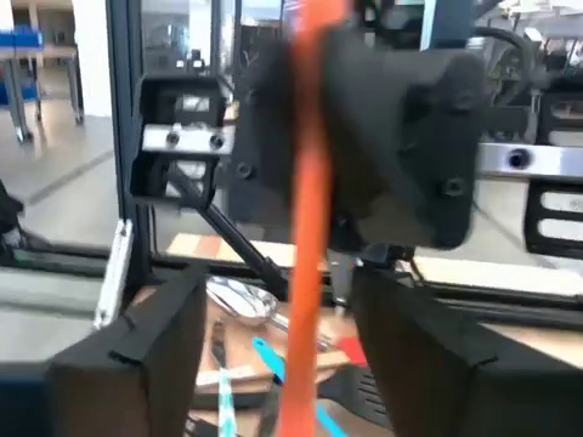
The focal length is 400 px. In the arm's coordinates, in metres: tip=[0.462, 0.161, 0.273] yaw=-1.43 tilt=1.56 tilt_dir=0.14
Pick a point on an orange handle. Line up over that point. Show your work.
Orange handle: at (309, 231)
Going straight down, the gripper lands at: (285, 282)
Error right in the image ≈ 0.005 m
Error up in the image ≈ -0.004 m
Image right, in the arm's axes = (cos(yaw), sin(yaw)) = (cos(-1.43), sin(-1.43)) = (0.140, -0.990)
Image up, in the arm's axes = (-sin(yaw), cos(yaw)) = (0.990, 0.140)
Move = error right × image right + error up × image up = 0.005 × (0.140, -0.990) + (-0.004) × (0.990, 0.140) = (-0.003, -0.006) m
Goal = tip + move = (0.462, 0.161) + (-0.003, -0.006) = (0.459, 0.155) m
Distance to move = √((-0.003)² + (-0.006)²) = 0.007 m
Lined up before the move (within 0.02 m)? 0.007 < 0.02, so yes
